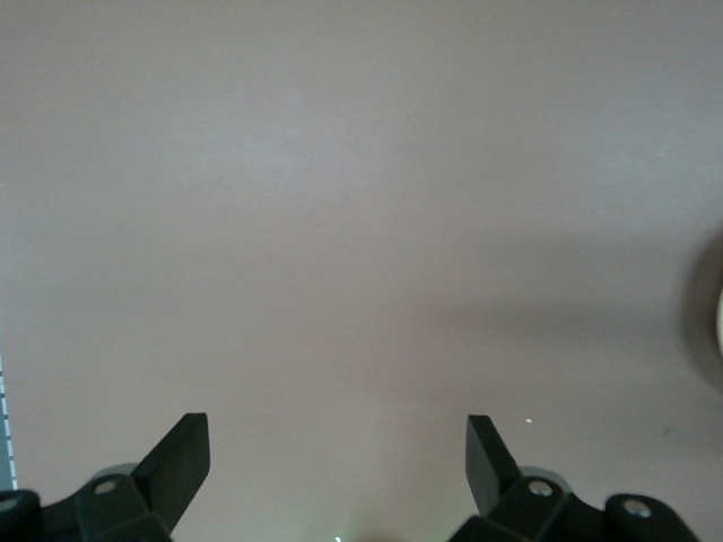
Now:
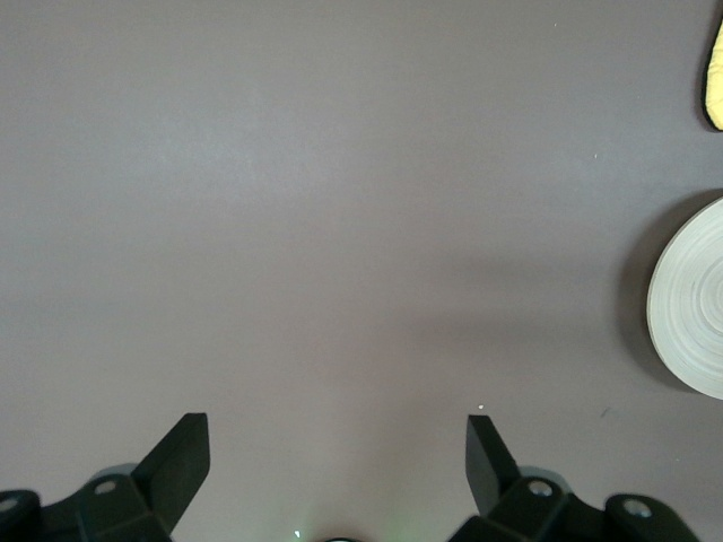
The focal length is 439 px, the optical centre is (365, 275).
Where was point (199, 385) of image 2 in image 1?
[241, 390]
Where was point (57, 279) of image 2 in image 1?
[106, 285]
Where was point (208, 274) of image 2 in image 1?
[249, 281]
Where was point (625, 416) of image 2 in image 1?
[689, 435]
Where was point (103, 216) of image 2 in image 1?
[148, 224]
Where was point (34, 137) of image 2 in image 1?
[84, 148]
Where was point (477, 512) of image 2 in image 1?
on the gripper
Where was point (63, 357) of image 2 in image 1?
[114, 360]
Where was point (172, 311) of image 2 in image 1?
[214, 317]
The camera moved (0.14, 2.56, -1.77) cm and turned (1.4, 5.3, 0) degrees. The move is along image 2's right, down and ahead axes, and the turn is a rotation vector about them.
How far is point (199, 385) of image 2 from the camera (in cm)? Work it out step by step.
Match in image 1: (241, 390)
Lens distortion: small
With the camera's turn undone = (241, 390) rotated by (-1.4, -5.3, 0) degrees = (195, 405)
Disparity in y = 405 - 385 = 20 px
Pixels from centre = 405 - 275 = 130 px
Depth = (focal length * move down - pixels from centre * move ahead) / disparity = (439 * 2.56 - 130 * (-1.77)) / 20 = (1123.84 - (-230.1)) / 20 = 1353.94 / 20 = 67.7 cm
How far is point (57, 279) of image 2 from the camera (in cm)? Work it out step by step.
Match in image 1: (106, 285)
Lens distortion: small
With the camera's turn undone = (106, 285) rotated by (-1.4, -5.3, 0) degrees = (48, 297)
Disparity in y = 297 - 279 = 18 px
Pixels from centre = 297 - 275 = 22 px
Depth = (focal length * move down - pixels from centre * move ahead) / disparity = (439 * 2.56 - 22 * (-1.77)) / 18 = (1123.84 - (-38.94)) / 18 = 1162.78 / 18 = 64.6 cm
